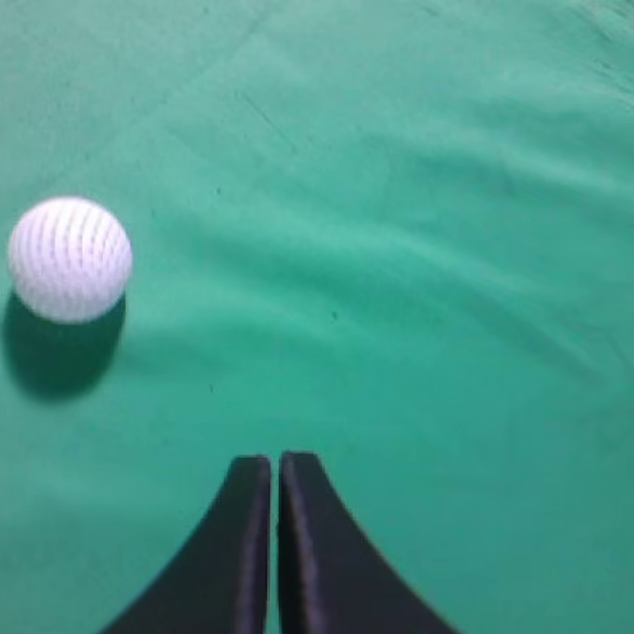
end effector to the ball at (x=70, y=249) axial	11.6 centimeters
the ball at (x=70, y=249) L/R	Left
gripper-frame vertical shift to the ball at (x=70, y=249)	Up by 1.4 centimeters
